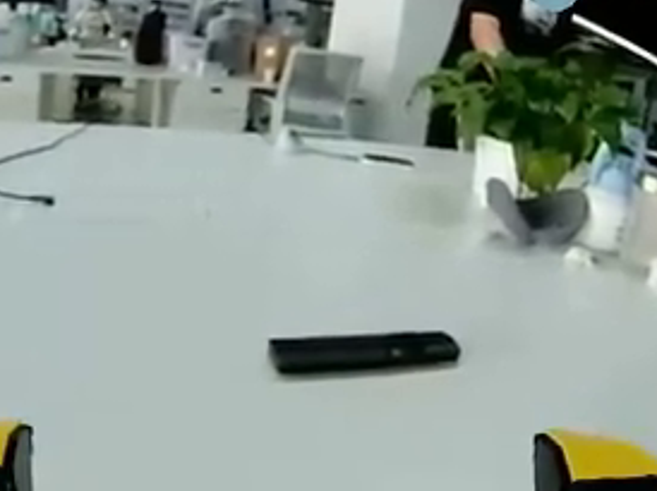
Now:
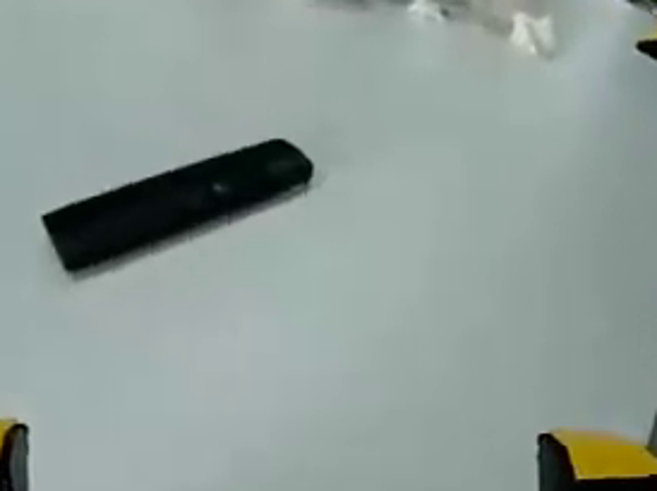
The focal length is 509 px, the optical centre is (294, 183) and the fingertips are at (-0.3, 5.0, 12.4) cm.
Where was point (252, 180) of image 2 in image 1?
[417, 353]
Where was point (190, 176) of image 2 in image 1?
[376, 340]
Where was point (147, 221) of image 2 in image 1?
[342, 358]
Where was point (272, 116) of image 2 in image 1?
[439, 319]
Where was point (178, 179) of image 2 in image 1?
[367, 340]
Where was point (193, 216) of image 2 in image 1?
[374, 363]
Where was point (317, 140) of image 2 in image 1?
[469, 336]
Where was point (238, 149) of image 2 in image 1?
[411, 332]
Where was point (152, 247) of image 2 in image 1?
[340, 377]
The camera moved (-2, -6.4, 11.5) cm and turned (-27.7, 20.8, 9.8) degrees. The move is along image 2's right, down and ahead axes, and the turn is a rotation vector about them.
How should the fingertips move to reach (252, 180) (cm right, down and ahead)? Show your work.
In image 1: (417, 353)
Lens distortion: too large to triangulate
Depth by eye ~ 28.0 cm
Right of the camera = (x - centre x) * depth / focal length = (252 - 294) * 28.0 / 509 = -2.3 cm
Down from the camera = (y - centre y) * depth / focal length = (180 - 183) * 28.0 / 509 = -0.2 cm
Offset = (right, down, depth) - fingertips = (-2.3, -0.2, 28.0) - (-0.3, 5.0, 12.4) = (-2.0, -5.2, 15.6) cm
Between the fingers? no
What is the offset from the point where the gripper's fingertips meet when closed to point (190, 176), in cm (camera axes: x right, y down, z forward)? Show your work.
In image 1: (376, 340)
Lens distortion: too large to triangulate
Depth by eye ~ 27.3 cm
Right of the camera = (x - centre x) * depth / focal length = (190 - 294) * 27.3 / 509 = -5.6 cm
Down from the camera = (y - centre y) * depth / focal length = (176 - 183) * 27.3 / 509 = -0.4 cm
Offset = (right, down, depth) - fingertips = (-5.6, -0.4, 27.3) - (-0.3, 5.0, 12.4) = (-5.3, -5.4, 14.9) cm
Between the fingers? no
